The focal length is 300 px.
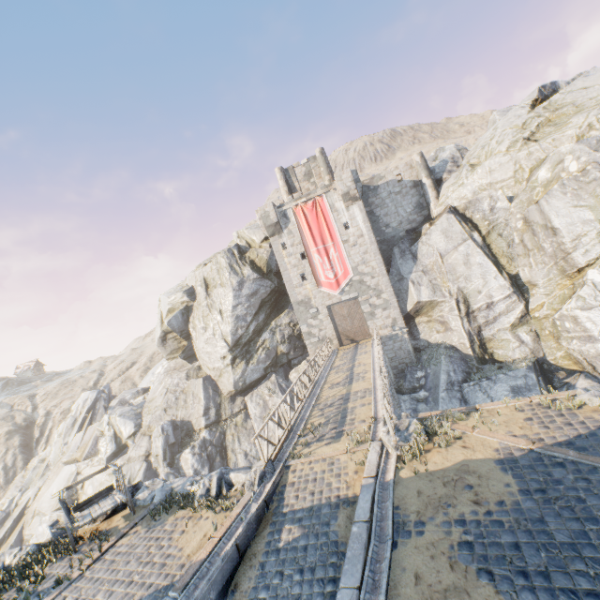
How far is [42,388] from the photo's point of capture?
58844mm

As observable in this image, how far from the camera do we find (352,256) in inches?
1054

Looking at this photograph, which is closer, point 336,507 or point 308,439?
point 336,507

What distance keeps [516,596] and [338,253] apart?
79.4ft

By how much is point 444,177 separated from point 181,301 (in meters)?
30.0

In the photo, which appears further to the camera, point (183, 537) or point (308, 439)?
point (308, 439)

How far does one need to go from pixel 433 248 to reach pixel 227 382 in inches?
906

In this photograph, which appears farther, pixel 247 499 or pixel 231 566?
pixel 247 499

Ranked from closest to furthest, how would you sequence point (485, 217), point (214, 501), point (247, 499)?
point (247, 499) < point (214, 501) < point (485, 217)

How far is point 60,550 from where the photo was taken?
9242mm

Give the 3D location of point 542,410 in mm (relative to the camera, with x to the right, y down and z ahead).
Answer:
(6683, 3038, 8273)

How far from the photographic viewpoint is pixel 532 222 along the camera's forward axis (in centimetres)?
2033

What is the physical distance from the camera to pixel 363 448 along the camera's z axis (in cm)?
929

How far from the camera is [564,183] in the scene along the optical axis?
18.1 metres

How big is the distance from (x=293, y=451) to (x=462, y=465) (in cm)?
521

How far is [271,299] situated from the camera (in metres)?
30.5

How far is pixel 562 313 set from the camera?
17.8 m

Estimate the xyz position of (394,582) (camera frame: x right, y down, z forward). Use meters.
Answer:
(1.58, 4.73, 5.02)

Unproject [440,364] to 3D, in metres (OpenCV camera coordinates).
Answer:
(10.80, 4.95, 23.12)

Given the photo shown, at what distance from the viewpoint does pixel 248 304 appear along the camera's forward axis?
1164 inches

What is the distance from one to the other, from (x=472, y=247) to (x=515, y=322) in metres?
6.36

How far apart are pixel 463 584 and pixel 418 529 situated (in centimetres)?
126

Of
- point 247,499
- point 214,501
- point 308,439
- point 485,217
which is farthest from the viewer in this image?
point 485,217
